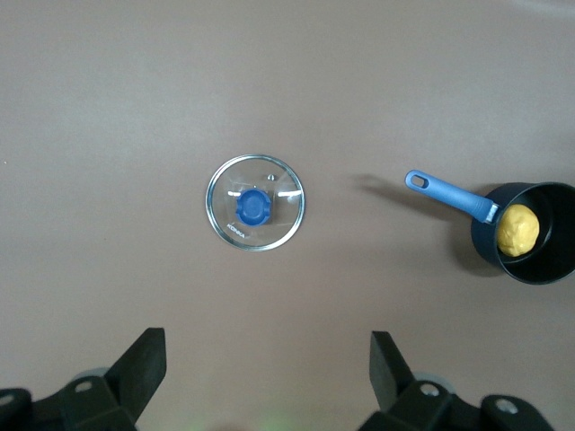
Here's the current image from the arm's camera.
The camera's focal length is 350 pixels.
- Tell me the distance between the potato at <519, 231> and the surface at <470, 132>.
- approximately 18.8 cm
- Tell me the distance between the lid at <256, 203> and the surface at <483, 42>.
- approximately 47.1 cm
- Tell me the distance between the surface at <455, 42> and the surface at <367, 231>.
- approximately 35.3 cm
